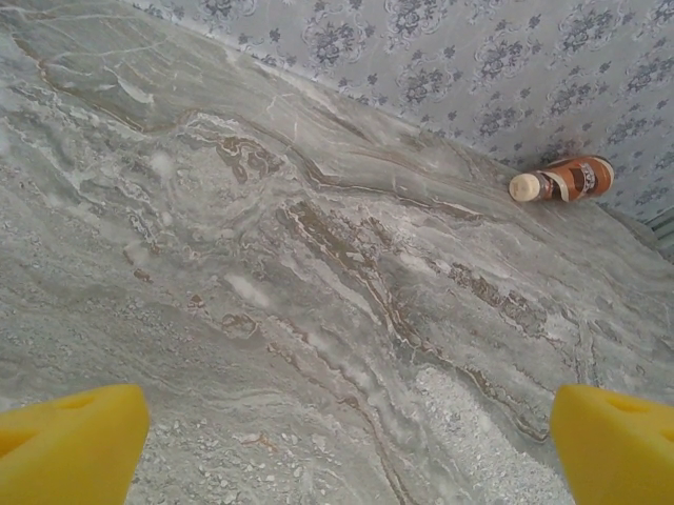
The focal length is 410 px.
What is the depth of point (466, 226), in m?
0.43
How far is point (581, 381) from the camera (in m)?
0.39
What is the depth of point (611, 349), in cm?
43.7
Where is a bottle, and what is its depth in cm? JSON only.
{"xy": [570, 179], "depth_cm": 50.7}
